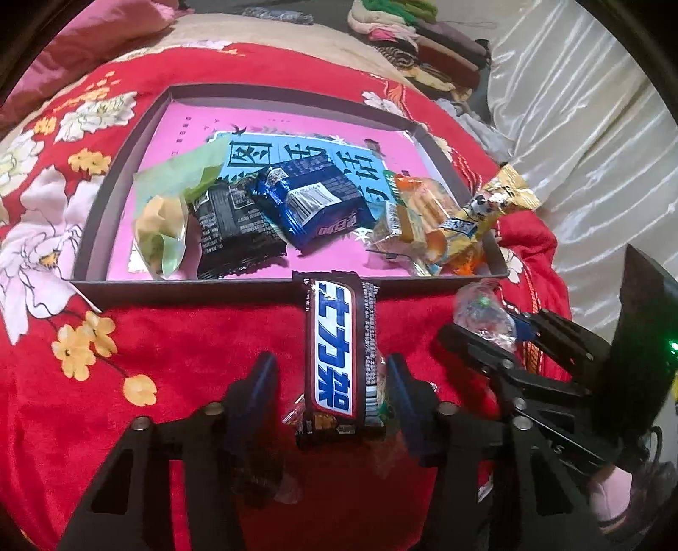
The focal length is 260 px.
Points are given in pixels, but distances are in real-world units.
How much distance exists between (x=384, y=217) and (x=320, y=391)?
0.121 m

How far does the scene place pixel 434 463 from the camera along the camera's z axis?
0.065 metres

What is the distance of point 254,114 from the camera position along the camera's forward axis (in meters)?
0.216

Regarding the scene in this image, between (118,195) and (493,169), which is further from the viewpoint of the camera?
(493,169)

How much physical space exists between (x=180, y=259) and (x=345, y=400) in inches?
3.99

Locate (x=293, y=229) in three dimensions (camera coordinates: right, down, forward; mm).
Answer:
(-24, -37, 154)

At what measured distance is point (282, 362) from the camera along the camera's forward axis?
4.95 inches

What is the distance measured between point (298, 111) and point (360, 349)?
10.25 inches

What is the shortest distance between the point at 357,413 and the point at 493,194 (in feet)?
0.547

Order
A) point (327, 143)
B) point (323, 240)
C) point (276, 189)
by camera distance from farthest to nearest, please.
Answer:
point (327, 143) → point (323, 240) → point (276, 189)

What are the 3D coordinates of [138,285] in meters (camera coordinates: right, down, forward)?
(-0.085, -0.002, 0.091)

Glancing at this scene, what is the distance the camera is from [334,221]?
163 mm

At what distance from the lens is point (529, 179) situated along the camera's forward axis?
3.420ft

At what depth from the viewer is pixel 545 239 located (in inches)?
12.06

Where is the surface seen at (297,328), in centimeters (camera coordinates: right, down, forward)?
(-1.8, 1.9, 13.1)

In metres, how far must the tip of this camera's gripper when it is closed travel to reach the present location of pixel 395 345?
0.045

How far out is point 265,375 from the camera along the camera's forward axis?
0.101 metres

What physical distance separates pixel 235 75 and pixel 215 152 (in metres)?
0.265

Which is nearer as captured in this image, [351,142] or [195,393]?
[195,393]

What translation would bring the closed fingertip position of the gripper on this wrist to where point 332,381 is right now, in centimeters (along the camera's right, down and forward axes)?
(0.0, 0.2, -2.8)

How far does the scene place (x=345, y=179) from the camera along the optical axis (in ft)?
0.565

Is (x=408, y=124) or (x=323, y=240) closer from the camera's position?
(x=323, y=240)

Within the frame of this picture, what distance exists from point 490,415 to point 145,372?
0.740ft

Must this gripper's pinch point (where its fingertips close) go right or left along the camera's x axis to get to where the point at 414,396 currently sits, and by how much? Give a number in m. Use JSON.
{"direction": "right", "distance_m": 0.030}

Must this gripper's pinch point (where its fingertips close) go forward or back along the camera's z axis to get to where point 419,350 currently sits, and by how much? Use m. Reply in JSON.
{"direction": "forward", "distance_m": 0.034}

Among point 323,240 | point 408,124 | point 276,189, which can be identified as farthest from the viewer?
point 408,124

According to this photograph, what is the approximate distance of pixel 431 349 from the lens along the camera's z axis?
168mm
